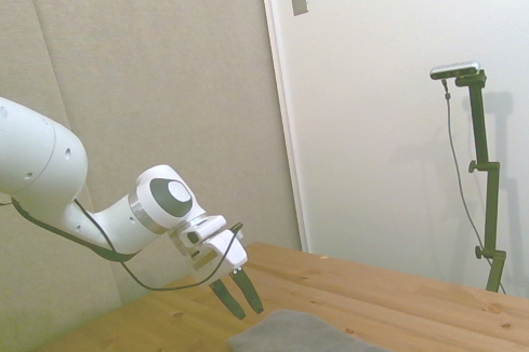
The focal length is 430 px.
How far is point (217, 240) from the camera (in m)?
0.788
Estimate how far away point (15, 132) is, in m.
0.488
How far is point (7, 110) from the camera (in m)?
0.487
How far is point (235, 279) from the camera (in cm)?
82.0
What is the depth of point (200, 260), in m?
0.872
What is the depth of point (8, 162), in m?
0.487
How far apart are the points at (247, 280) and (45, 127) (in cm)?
43.7
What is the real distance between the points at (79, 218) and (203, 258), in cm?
24.7
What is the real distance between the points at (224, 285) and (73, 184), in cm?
41.3
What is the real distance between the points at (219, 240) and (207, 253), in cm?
6.7
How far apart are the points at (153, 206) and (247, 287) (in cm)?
23.5
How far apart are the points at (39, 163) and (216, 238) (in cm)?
33.4
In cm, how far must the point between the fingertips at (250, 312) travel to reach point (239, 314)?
4.1
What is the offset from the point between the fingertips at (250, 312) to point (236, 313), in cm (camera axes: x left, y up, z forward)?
3.3, -0.9, 2.5
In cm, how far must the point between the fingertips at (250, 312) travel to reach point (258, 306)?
4.9
